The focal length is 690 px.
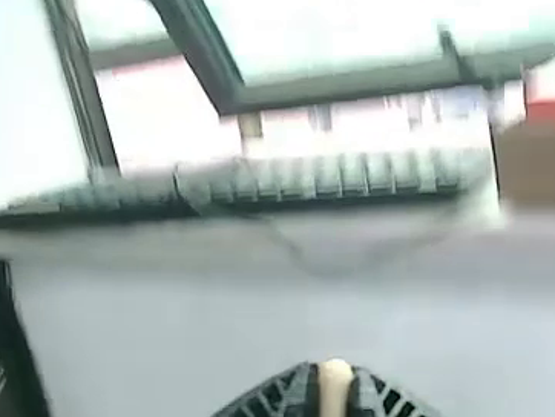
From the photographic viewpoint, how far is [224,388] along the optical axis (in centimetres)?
62.6

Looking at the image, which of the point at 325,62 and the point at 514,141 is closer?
the point at 514,141

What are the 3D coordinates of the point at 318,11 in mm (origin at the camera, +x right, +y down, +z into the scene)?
(49, -234, 842)

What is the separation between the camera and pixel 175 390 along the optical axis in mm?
663

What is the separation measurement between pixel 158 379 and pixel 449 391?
296 mm

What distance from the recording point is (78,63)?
83.9 centimetres

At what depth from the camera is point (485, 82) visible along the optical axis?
73.9 cm

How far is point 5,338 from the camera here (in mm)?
750

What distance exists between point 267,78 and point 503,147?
584 mm

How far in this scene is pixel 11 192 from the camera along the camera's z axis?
767mm

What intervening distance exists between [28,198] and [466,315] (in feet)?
1.37

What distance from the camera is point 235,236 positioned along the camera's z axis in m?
0.53

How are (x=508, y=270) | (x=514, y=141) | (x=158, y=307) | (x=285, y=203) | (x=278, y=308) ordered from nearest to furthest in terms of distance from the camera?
1. (x=514, y=141)
2. (x=508, y=270)
3. (x=285, y=203)
4. (x=278, y=308)
5. (x=158, y=307)

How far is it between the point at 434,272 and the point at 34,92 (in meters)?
0.51

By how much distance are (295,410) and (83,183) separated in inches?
26.04

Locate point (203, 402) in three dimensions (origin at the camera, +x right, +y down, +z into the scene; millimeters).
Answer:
(-68, 179, 646)

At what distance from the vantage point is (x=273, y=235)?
50.4 centimetres

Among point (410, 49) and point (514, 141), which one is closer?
point (514, 141)

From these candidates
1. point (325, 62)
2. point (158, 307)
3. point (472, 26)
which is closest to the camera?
point (158, 307)

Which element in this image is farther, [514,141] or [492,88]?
[492,88]

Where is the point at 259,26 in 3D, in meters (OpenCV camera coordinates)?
(-0.021, -0.231, 0.913)

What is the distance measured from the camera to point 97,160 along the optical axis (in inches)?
33.41

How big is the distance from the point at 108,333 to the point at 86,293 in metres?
0.04
